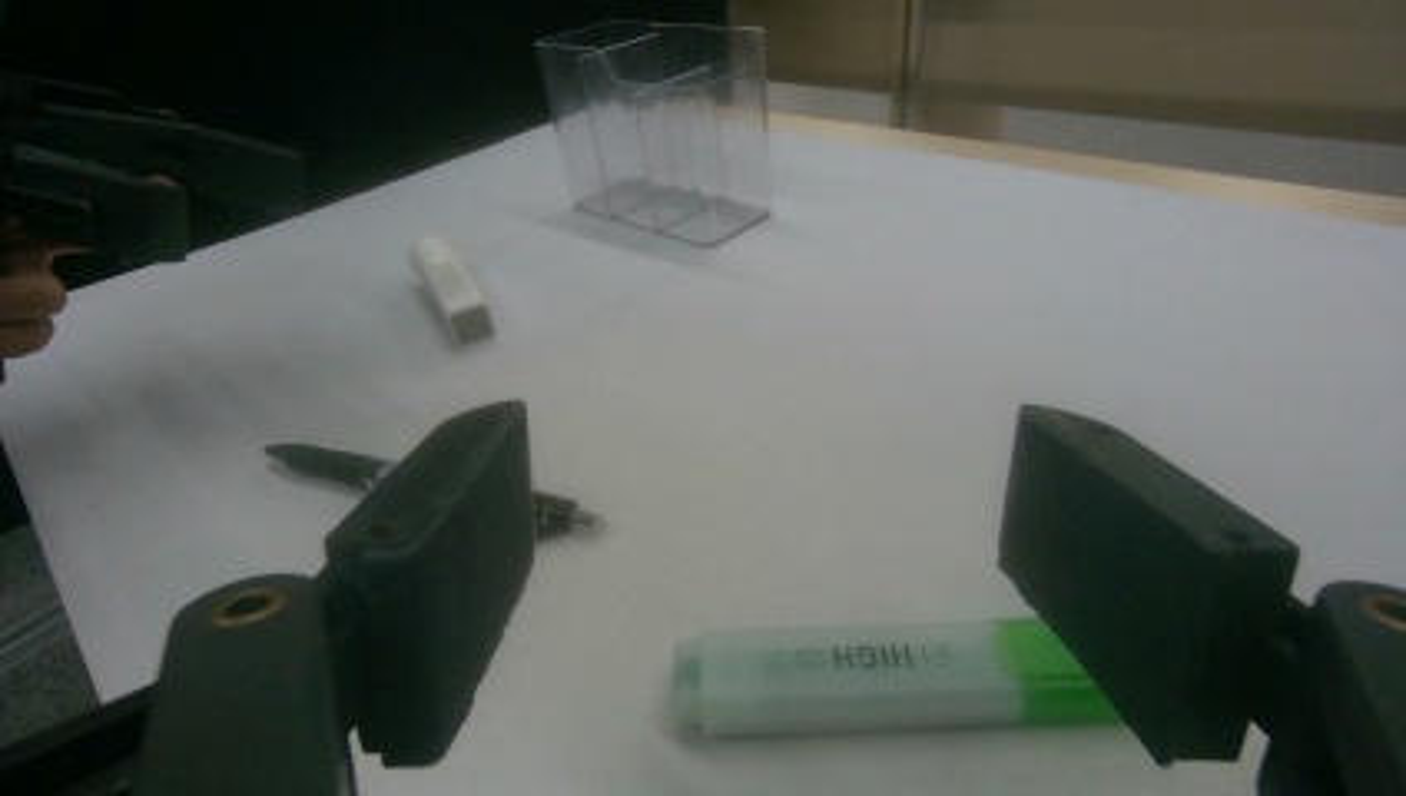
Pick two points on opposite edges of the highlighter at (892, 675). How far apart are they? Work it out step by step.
Physical size ≈ 2.3 cm
Opposite edges: (891, 626), (895, 729)
Size in the image = √((895 - 891)² + (729 - 626)²) = 103 px
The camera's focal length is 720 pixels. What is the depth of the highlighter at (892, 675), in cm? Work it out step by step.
Depth = focal length × physical size / size in the image = 720 × 2.3 / 103 = 16.1 cm
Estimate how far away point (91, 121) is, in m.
0.258
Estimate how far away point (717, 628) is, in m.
0.203
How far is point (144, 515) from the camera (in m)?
0.268
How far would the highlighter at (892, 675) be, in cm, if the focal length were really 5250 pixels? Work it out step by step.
Depth = focal length × physical size / size in the image = 5250 × 2.3 / 103 = 117.2 cm
